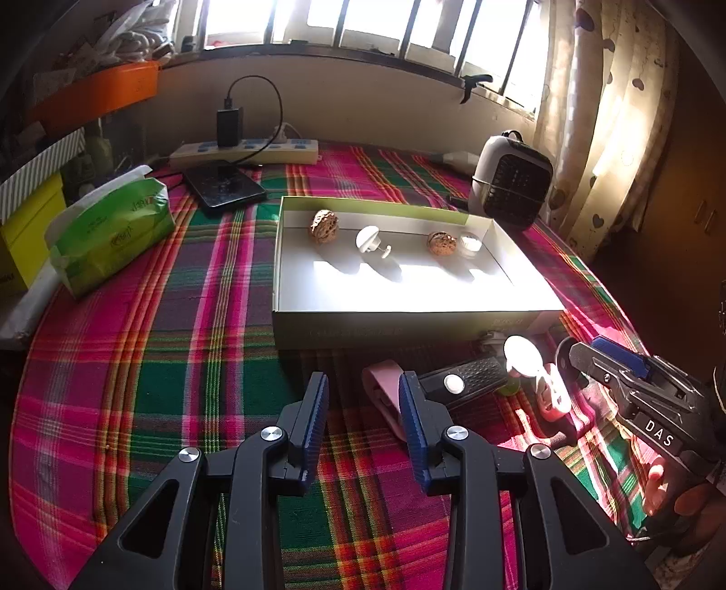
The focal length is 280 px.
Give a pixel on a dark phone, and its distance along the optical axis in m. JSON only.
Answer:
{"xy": [225, 188], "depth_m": 0.290}

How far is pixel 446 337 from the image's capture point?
192 mm

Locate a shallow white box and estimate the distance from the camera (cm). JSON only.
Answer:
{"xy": [408, 312], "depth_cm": 16.3}

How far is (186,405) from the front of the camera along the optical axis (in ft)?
0.44

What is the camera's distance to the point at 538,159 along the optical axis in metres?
0.29

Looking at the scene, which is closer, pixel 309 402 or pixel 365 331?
pixel 309 402

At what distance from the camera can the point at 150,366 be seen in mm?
143

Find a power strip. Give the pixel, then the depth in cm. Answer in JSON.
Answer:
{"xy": [245, 151], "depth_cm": 36.1}

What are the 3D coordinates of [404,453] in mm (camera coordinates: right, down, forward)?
(24, 82, 142)

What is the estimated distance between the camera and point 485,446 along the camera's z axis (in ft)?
0.23

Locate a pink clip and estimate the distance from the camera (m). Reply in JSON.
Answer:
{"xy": [384, 400], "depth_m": 0.151}

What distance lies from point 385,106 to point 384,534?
66.6 centimetres

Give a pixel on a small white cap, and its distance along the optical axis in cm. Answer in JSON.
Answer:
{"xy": [469, 241], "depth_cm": 27.8}

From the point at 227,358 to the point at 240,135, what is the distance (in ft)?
1.31

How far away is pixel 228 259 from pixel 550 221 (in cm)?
60.2

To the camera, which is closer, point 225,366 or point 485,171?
point 225,366

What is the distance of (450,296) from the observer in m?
0.24

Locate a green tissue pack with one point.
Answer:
[111,226]

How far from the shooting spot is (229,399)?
14.4 centimetres

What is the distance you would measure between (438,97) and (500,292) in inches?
19.94

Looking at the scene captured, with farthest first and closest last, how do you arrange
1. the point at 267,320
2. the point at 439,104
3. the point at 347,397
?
1. the point at 439,104
2. the point at 267,320
3. the point at 347,397

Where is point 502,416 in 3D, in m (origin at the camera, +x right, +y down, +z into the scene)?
(0.098, 0.075, 0.167)

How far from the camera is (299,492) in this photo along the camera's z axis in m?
0.07
